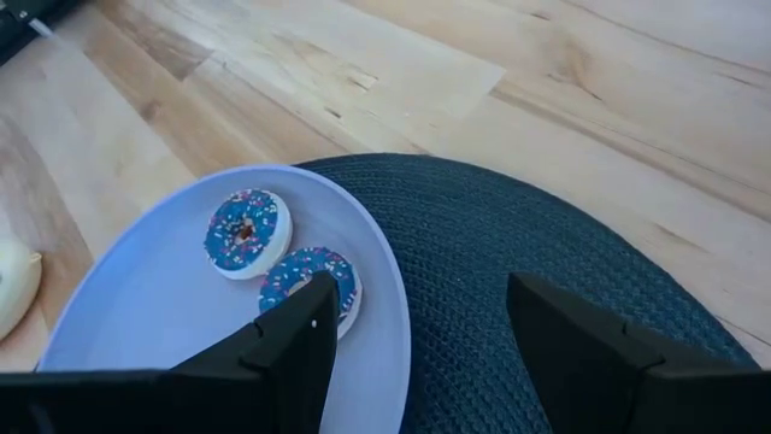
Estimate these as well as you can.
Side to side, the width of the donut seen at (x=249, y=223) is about 4.7 centimeters.
